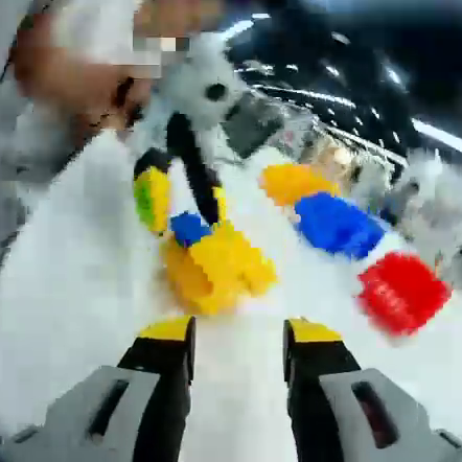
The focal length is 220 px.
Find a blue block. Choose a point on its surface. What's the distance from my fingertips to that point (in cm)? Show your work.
Where the fingertips would meet: pixel (257, 306), depth ≈ 12.8 cm
Blue block: pixel (186, 225), depth ≈ 20.0 cm
Forward = object depth − fingertip depth = 20.0 − 12.8 = 7.2 cm
Right of the fingertips ≈ -5.9 cm
Down from the fingertips ≈ -4.7 cm
Total distance = √(forward² + right² + down²) = √(7.2² + (-5.9)² + (-4.7)²) = 10.4 cm
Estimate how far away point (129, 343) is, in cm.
11.9
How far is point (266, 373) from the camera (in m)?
0.134
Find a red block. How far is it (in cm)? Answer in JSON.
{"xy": [402, 295], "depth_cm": 26.8}
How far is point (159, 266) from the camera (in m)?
0.202
